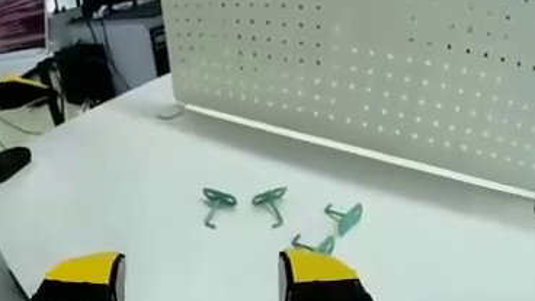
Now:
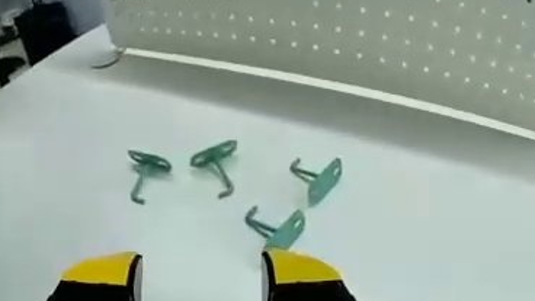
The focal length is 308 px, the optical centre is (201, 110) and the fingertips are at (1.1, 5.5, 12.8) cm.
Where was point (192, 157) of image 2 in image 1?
[254, 197]
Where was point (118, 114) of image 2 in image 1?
[185, 159]
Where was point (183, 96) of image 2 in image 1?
[235, 150]
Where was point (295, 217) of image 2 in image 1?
[327, 242]
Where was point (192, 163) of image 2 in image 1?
[253, 202]
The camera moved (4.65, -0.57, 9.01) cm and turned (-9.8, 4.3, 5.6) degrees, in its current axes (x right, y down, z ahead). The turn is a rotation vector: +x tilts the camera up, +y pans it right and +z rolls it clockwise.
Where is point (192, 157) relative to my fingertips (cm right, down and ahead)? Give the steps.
Match in image 1: (254, 197)
Lens distortion: small
Corrected for the turn = (254, 197) rotated by (9.8, -4.3, -5.6) degrees = (235, 137)
Parallax in x = 235 - 192 = 43 px
Pixels from centre = 235 - 201 = 34 px
Depth = (focal length * move right - pixels from centre * move ahead) / parallax = (308 * 4.65 - 34 * 9.01) / 43 = (1432.2 - 306.34) / 43 = 1125.86 / 43 = 26.2 cm
Right of the camera = (x - centre x) * depth / focal length = (192 - 201) * 26.2 / 308 = -0.8 cm
Down from the camera = (y - centre y) * depth / focal length = (157 - 110) * 26.2 / 308 = 4.0 cm
Offset = (right, down, depth) - fingertips = (-0.8, 4.0, 26.2) - (1.1, 5.5, 12.8) = (-1.9, -1.5, 13.4) cm
Between the fingers? no
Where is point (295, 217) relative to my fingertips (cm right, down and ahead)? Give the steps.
Match in image 1: (327, 242)
Lens distortion: too large to triangulate
Depth by eye ≈ 19.6 cm
Right of the camera ≈ 6.5 cm
Down from the camera ≈ 7.3 cm
Offset = (right, down, depth) - fingertips = (6.5, 7.3, 19.6) - (1.1, 5.5, 12.8) = (5.4, 1.8, 6.8) cm
Between the fingers? no
